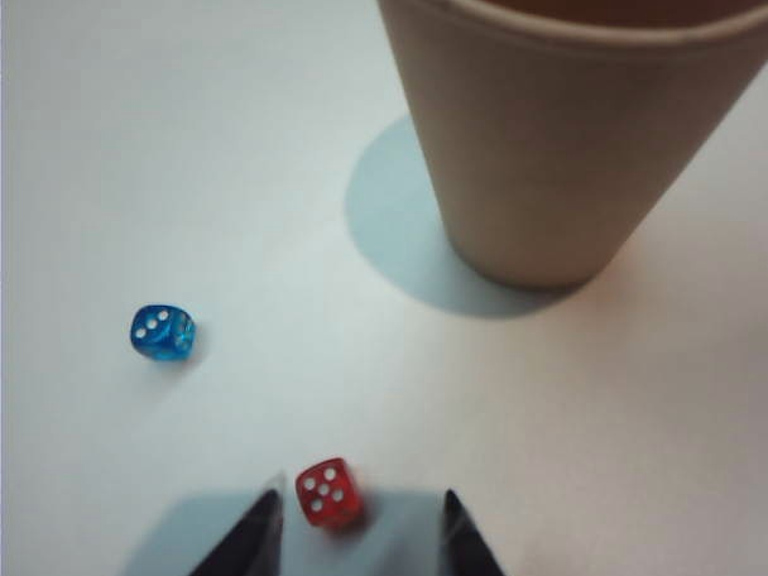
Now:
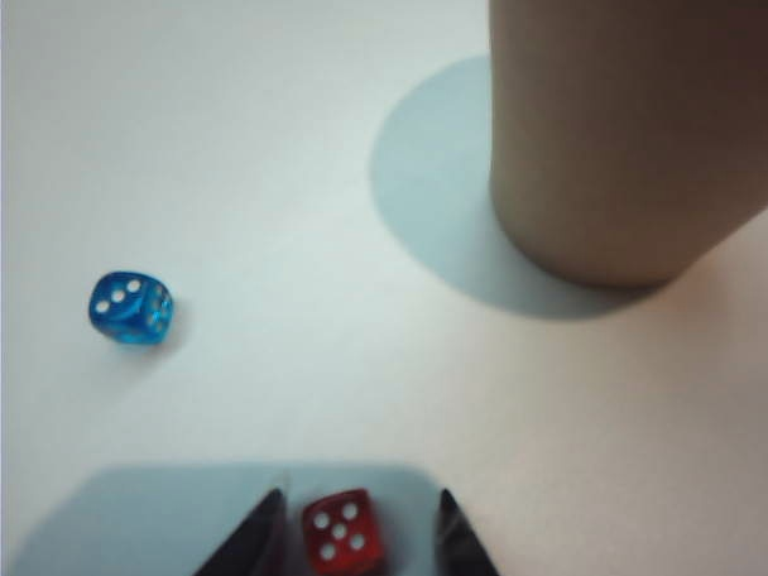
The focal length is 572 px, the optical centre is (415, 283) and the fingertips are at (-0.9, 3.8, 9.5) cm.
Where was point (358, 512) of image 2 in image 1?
[337, 474]
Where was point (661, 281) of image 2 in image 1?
[581, 280]
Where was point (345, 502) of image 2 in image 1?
[326, 468]
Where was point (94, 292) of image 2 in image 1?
[133, 322]
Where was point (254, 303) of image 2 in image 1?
[258, 322]
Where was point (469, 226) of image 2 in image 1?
[428, 248]
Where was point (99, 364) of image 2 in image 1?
[139, 379]
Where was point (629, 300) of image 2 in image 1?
[558, 297]
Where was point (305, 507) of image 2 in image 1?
[296, 477]
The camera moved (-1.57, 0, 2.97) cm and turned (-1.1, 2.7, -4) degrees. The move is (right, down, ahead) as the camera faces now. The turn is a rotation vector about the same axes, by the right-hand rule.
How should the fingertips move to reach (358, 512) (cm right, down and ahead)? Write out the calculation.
Same point in image 1: (337, 474)
Lens distortion: small
Without the rotation = (337, 474) rotated by (1.1, -2.7, 4) degrees = (297, 457)
Parallax in x = 297 − 358 = -61 px
Pixels from centre = 297 − 415 = -118 px
Depth = (focal length × move right − pixels from centre × move ahead) / parallax = (572 × (-1.57) − (-118) × 2.97) / (-61) = (-898.04 − (-350.46)) / (-61) = -547.58 / (-61) = 9.0 cm
Right of the camera = (x − centre x) × depth / focal length = (358 − 415) × 9.0 / 572 = -0.9 cm
Down from the camera = (y − centre y) × depth / focal length = (512 − 283) × 9.0 / 572 = 3.6 cm
From the fingertips = (right, down, depth) − fingertips = (-0.9, 3.6, 9.0) − (-0.9, 3.8, 9.5) = (0.0, -0.2, -0.5) cm
Between the fingers? yes
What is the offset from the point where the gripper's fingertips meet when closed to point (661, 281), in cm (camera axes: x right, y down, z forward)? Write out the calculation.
Same point in image 1: (581, 280)
Lens distortion: small
Without the rotation = (581, 280) rotated by (1.1, -2.7, 4) degrees = (552, 280)
Parallax in x = 552 − 661 = -109 px
Pixels from centre = 552 − 415 = 137 px
Depth = (focal length × move right − pixels from centre × move ahead) / parallax = (572 × (-1.57) − 137 × 2.97) / (-109) = (-898.04 − 406.89) / (-109) = -1304.93 / (-109) = 12.0 cm
Right of the camera = (x − centre x) × depth / focal length = (661 − 415) × 12.0 / 572 = 5.2 cm
Down from the camera = (y − centre y) × depth / focal length = (281 − 283) × 12.0 / 572 = 0.0 cm
From the fingertips = (right, down, depth) − fingertips = (5.2, 0.0, 12.0) − (-0.9, 3.8, 9.5) = (6.1, -3.8, 2.5) cm
Between the fingers? no
